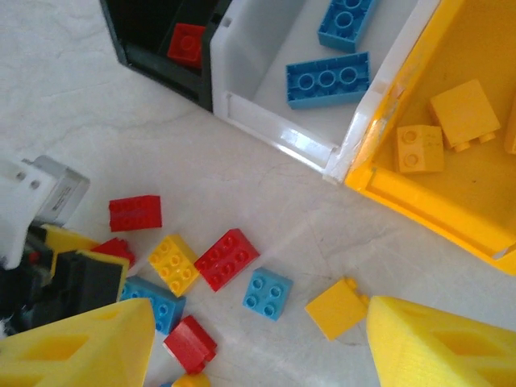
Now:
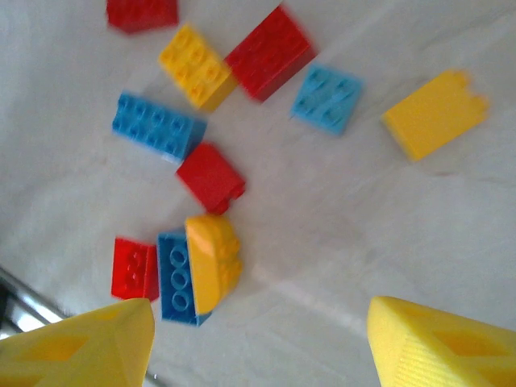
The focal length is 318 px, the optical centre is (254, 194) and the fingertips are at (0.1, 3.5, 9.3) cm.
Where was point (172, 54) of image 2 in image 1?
[158, 258]
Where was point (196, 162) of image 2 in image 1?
[178, 334]
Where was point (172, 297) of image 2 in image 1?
out of view
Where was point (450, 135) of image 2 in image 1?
[348, 324]
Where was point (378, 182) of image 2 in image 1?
[310, 349]
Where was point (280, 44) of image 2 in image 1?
[232, 258]
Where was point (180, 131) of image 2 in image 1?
[165, 314]
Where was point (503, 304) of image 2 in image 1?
out of view
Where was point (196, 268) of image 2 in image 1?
out of view
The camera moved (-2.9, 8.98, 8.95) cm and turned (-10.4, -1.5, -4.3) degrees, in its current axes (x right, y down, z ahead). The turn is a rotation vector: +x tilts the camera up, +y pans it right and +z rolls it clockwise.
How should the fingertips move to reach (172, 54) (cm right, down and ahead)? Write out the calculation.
In image 1: (158, 258)
Lens distortion: small
Corrected for the turn = (158, 258) rotated by (10.4, 1.5, 4.3) degrees = (166, 192)
Parallax in y = 192 - 54 = 138 px
Pixels from centre = 192 - 194 = -2 px
Depth = (focal length * move down - pixels from centre * move ahead) / parallax = (318 * 8.98 - (-2) * 8.95) / 138 = (2855.64 - (-17.9)) / 138 = 2873.54 / 138 = 20.8 cm
Right of the camera = (x - centre x) * depth / focal length = (172 - 254) * 20.8 / 318 = -5.4 cm
Down from the camera = (y - centre y) * depth / focal length = (54 - 194) * 20.8 / 318 = -9.2 cm
Offset = (right, down, depth) - fingertips = (-5.4, -9.2, 20.8) - (0.1, 3.5, 9.3) = (-5.5, -12.7, 11.5) cm
Between the fingers? no
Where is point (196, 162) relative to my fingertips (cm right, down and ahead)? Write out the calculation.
In image 1: (178, 334)
Lens distortion: small
Corrected for the turn = (178, 334) rotated by (10.4, 1.5, 4.3) degrees = (183, 264)
Parallax in y = 264 - 162 = 102 px
Pixels from centre = 264 - 194 = 70 px
Depth = (focal length * move down - pixels from centre * move ahead) / parallax = (318 * 8.98 - 70 * 8.95) / 102 = (2855.64 - 626.5) / 102 = 2229.14 / 102 = 21.9 cm
Right of the camera = (x - centre x) * depth / focal length = (196 - 254) * 21.9 / 318 = -4.0 cm
Down from the camera = (y - centre y) * depth / focal length = (162 - 194) * 21.9 / 318 = -2.2 cm
Offset = (right, down, depth) - fingertips = (-4.0, -2.2, 21.9) - (0.1, 3.5, 9.3) = (-4.1, -5.7, 12.6) cm
Between the fingers? no
